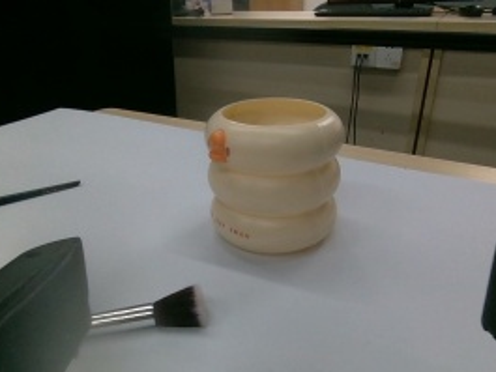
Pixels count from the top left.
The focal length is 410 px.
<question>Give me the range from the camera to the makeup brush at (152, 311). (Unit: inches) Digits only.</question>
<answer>9.5</answer>
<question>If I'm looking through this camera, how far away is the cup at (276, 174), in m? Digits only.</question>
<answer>0.271</answer>
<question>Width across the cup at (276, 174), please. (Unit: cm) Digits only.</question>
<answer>9.5</answer>
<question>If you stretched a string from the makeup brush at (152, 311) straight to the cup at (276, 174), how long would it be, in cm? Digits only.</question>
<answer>11.7</answer>
